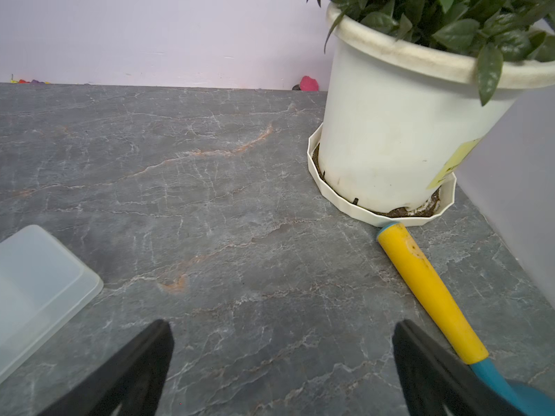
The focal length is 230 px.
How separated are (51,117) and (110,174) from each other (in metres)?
0.147

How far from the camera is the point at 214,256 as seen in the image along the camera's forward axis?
200 mm

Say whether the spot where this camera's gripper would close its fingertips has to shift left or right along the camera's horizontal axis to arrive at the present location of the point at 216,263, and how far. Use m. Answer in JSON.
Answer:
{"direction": "left", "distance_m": 0.052}

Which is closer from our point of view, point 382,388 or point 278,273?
point 382,388

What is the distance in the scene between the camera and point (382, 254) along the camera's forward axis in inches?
8.39

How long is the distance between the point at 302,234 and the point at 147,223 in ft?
0.471

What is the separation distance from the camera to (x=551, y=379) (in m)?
0.163

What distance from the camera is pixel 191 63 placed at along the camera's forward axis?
36.2 cm

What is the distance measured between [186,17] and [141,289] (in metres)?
0.345

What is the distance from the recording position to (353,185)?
222 millimetres

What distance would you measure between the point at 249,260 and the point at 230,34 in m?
0.326

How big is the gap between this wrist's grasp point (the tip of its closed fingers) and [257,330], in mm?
81

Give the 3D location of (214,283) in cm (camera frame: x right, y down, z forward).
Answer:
(-5.0, 5.6, 18.7)

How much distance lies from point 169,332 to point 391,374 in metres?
0.146

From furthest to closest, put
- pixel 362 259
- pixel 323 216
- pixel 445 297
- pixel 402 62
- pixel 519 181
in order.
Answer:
pixel 519 181 → pixel 323 216 → pixel 362 259 → pixel 445 297 → pixel 402 62

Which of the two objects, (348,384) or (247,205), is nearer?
(348,384)

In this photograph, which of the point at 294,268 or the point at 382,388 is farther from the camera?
the point at 294,268

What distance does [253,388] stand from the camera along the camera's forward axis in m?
0.148

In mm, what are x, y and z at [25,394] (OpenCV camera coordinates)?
(-147, 101, 139)

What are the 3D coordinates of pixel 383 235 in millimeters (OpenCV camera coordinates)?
(93, 23, 205)

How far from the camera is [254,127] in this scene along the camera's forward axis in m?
0.319

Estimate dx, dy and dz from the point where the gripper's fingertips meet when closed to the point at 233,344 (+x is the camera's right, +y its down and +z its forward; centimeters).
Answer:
(-3.1, 3.8, 6.6)

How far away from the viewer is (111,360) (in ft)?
0.237

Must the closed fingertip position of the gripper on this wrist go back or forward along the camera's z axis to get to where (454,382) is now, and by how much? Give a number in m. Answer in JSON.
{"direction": "back", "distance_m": 0.032}

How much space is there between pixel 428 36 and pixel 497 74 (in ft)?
0.145

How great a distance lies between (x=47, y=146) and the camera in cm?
26.7

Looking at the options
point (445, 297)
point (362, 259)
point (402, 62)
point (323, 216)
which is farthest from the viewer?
point (323, 216)
